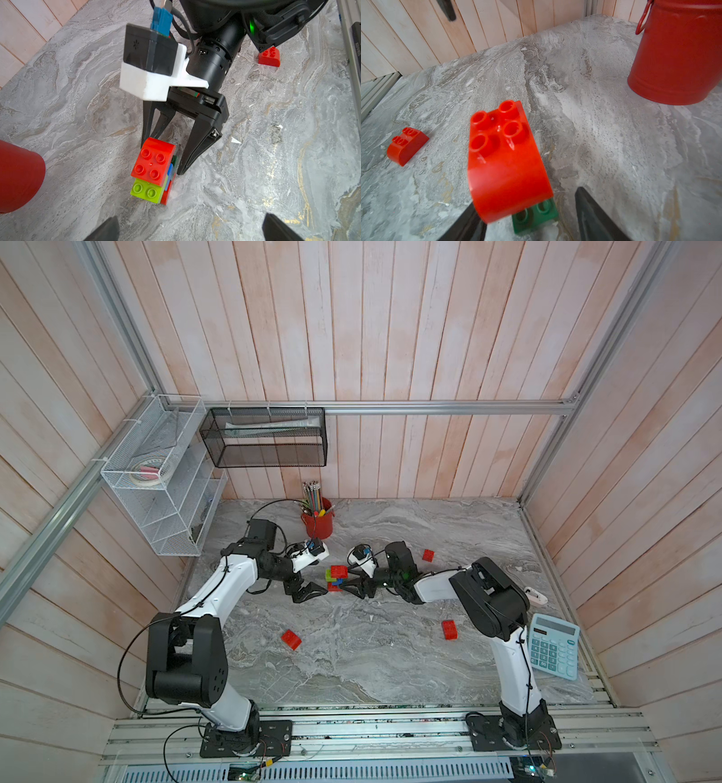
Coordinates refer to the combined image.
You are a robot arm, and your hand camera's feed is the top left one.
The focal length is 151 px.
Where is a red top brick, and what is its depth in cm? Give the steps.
Pixel: (153, 159)
Edge pixels: (138, 156), (169, 166)
Size in the image = √((169 − 138)² + (166 − 156)²) = 33 px
Real size ≈ 3.4 cm
Depth = focal length × real size / size in the image = 151 × 3.4 / 33 = 15.6 cm
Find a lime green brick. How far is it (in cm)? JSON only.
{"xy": [146, 190], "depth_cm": 15.9}
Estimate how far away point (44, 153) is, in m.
0.256
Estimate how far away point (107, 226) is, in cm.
8.2
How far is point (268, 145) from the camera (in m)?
0.267
